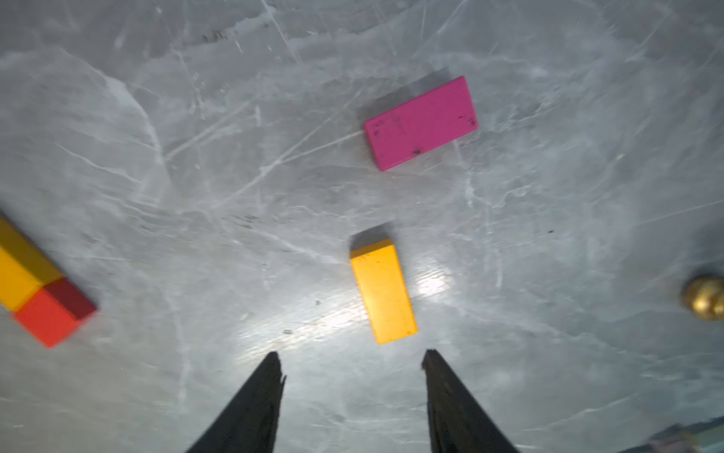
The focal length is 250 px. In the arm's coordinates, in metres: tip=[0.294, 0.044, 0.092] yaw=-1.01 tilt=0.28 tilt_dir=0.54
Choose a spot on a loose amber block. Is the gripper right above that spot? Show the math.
Loose amber block: pixel (383, 293)
Spot straight below the gripper: (355, 285)
Error right in the image: about 0.018 m
Error up in the image: about -0.005 m
Image right, in the arm's axes = (cos(yaw), sin(yaw)) = (cos(-1.01), sin(-1.01)) = (0.532, -0.847)
Image up, in the arm's axes = (-sin(yaw), cos(yaw)) = (0.847, 0.532)
Move = error right * image right + error up * image up = 0.018 * (0.532, -0.847) + (-0.005) * (0.847, 0.532) = (0.005, -0.018) m
Target = tip + move = (0.294, 0.044) + (0.005, -0.018) = (0.299, 0.026) m
Distance to move = sqrt(0.005^2 + (-0.018)^2) = 0.019 m
Lined up (within 0.02 m)? 0.019 < 0.02, so yes
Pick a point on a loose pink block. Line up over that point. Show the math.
Loose pink block: pixel (422, 122)
Spot straight below the gripper: (355, 285)
Error right in the image: about 0.038 m
Error up in the image: about 0.092 m
Image right, in the arm's axes = (cos(yaw), sin(yaw)) = (cos(-1.01), sin(-1.01)) = (0.532, -0.847)
Image up, in the arm's axes = (-sin(yaw), cos(yaw)) = (0.847, 0.532)
Move = error right * image right + error up * image up = 0.038 * (0.532, -0.847) + 0.092 * (0.847, 0.532) = (0.098, 0.017) m
Target = tip + move = (0.294, 0.044) + (0.098, 0.017) = (0.392, 0.061) m
Distance to move = sqrt(0.098^2 + 0.017^2) = 0.099 m
Lined up already (within 0.02 m)? 0.099 >= 0.02, so no
